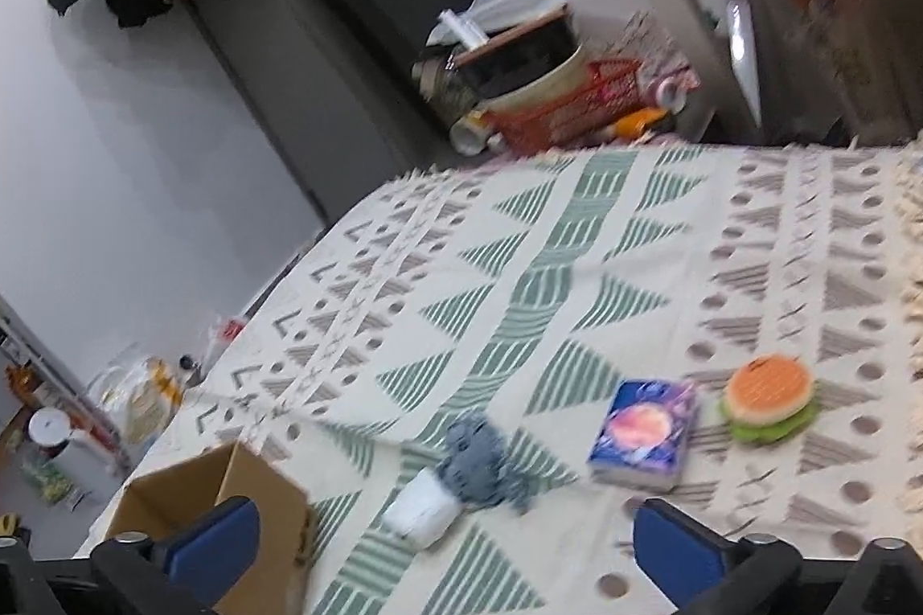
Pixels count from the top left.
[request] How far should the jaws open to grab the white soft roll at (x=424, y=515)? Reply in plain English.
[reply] Probably around 1.6in.
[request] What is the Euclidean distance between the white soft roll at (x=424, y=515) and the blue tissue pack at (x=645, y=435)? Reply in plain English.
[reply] Close to 5.6in.
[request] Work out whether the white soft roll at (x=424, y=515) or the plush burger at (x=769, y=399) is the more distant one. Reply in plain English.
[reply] Probably the white soft roll.
